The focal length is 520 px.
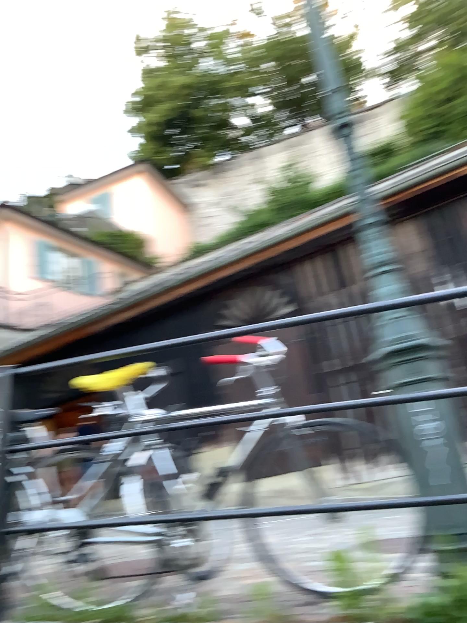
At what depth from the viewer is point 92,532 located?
6.91ft

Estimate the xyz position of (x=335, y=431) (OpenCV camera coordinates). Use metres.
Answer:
(0.38, 0.46, 1.90)

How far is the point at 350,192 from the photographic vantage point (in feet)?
7.21

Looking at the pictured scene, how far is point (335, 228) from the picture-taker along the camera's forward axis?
2197mm

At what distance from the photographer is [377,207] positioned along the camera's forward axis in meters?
2.10

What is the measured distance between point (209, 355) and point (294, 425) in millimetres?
410

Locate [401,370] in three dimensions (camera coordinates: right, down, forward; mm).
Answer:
(603, 232, 1849)

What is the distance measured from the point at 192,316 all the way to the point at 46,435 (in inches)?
28.5

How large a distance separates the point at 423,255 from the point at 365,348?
40 cm

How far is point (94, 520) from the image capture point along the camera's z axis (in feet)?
6.72

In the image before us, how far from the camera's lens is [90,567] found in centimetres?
288

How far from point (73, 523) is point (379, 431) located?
129cm

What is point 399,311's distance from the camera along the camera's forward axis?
1.88m

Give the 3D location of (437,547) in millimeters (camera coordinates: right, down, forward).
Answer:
(659, 778, 1663)

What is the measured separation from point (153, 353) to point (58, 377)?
44 centimetres

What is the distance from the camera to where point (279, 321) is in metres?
1.85

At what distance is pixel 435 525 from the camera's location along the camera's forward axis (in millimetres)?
1705
